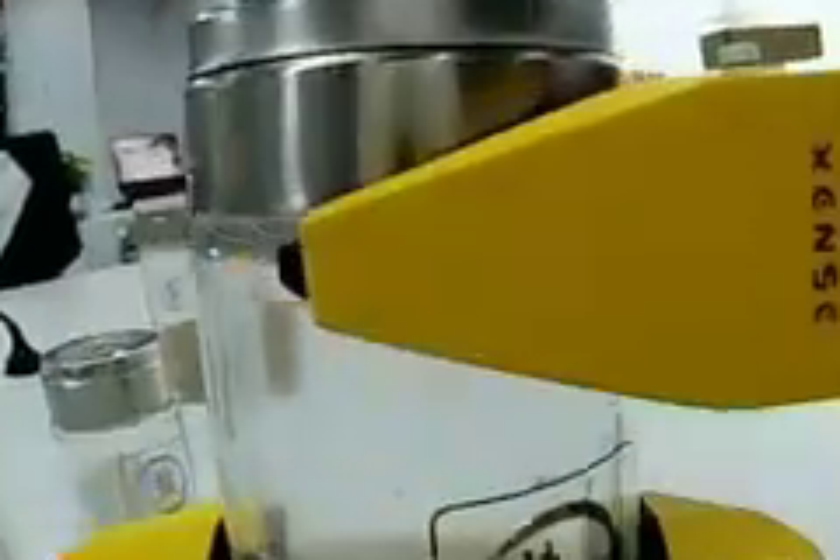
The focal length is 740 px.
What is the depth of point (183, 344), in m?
0.421
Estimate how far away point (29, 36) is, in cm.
455.5
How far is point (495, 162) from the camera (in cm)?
5.0
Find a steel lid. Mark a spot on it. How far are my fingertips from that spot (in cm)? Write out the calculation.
Where the fingertips would meet: pixel (428, 466), depth ≈ 12.4 cm
Steel lid: pixel (456, 12), depth ≈ 6.7 cm
Forward = object depth - fingertip depth = 6.7 - 12.4 = -5.7 cm
Right of the fingertips ≈ 0.4 cm
Down from the fingertips ≈ -6.6 cm
Distance = √(forward² + right² + down²) = √((-5.7)² + 0.4² + (-6.6)²) = 8.7 cm
